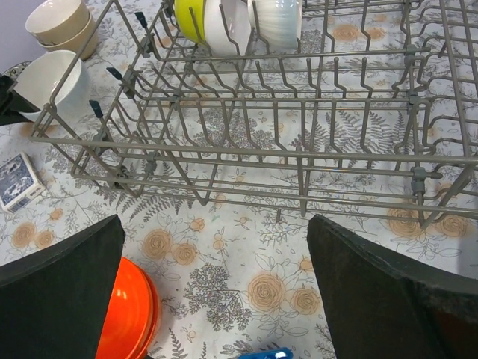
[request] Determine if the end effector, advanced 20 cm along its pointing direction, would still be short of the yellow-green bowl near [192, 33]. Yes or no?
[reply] yes
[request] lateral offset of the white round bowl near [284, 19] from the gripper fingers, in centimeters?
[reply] 8.4 cm to the right, approximately.
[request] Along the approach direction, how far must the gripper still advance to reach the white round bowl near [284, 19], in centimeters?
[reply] It's 32.6 cm.
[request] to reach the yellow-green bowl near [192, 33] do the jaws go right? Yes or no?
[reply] no
